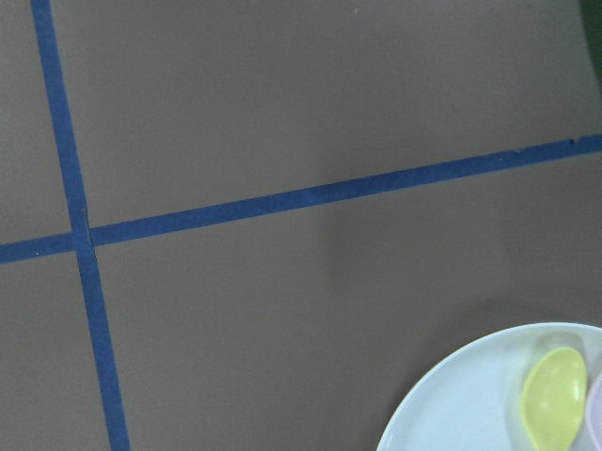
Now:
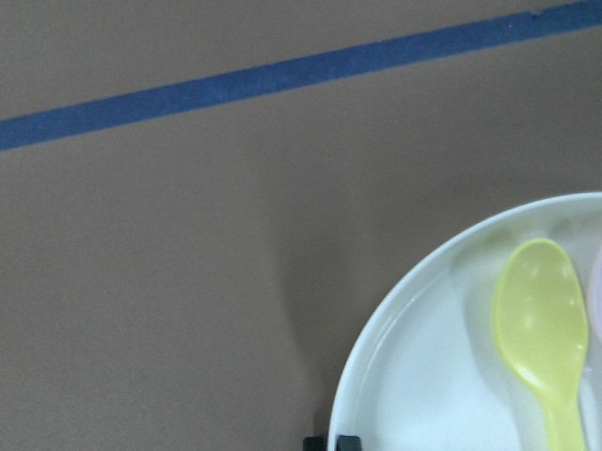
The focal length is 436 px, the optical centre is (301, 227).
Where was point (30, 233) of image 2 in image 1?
[179, 284]
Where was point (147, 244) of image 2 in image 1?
[256, 294]
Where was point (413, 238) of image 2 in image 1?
[436, 296]
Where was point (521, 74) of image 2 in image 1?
[510, 187]
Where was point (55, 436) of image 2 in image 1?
[185, 426]
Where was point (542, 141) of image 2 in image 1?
[525, 232]
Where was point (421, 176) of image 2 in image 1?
[442, 253]
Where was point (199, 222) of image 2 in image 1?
[291, 280]
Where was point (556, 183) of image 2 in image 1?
[535, 261]
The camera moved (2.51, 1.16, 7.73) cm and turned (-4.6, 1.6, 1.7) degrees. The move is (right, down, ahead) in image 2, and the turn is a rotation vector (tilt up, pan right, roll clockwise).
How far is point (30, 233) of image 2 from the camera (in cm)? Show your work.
In image 1: (179, 284)
Lens distortion: small
With the camera's turn undone = (179, 284) rotated by (4.6, -1.6, -1.7) degrees = (168, 253)
Disparity in x = 168 - 30 = 138 px
Pixels from centre = 168 - 301 = -133 px
Depth = (focal length · move right - pixels from centre · move ahead) / disparity = (436 · 2.51 - (-133) · 7.73) / 138 = (1094.36 - (-1028.09)) / 138 = 2122.45 / 138 = 15.4 cm
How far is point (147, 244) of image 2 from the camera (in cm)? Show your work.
In image 1: (256, 294)
Lens distortion: small
With the camera's turn undone = (256, 294) rotated by (4.6, -1.6, -1.7) degrees = (246, 260)
Disparity in x = 246 - 147 = 99 px
Pixels from centre = 246 - 301 = -55 px
Depth = (focal length · move right - pixels from centre · move ahead) / disparity = (436 · 2.51 - (-55) · 7.73) / 99 = (1094.36 - (-425.15)) / 99 = 1519.51 / 99 = 15.3 cm
